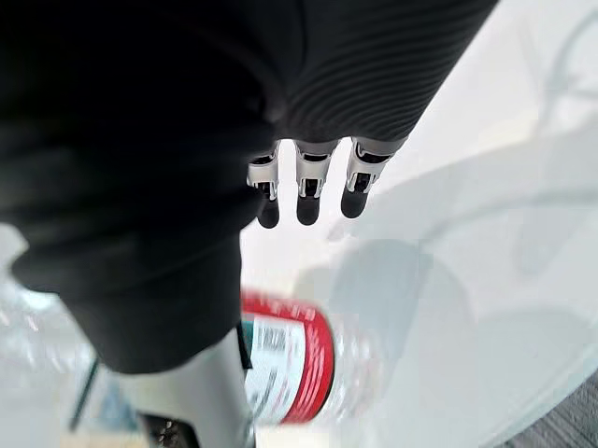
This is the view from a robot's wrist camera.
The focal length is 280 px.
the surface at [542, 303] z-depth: 9.0 cm
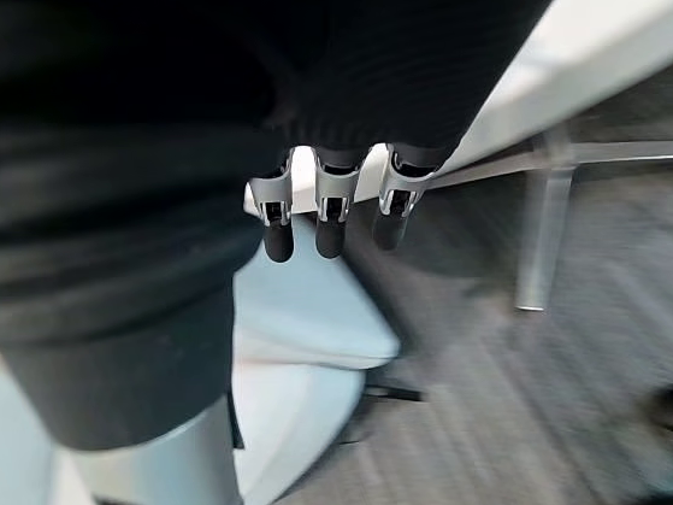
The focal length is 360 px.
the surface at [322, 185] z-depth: 14.1 cm
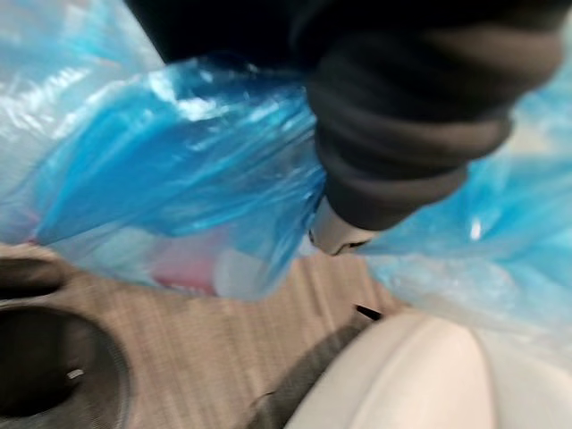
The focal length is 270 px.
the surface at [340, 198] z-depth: 6.5 cm
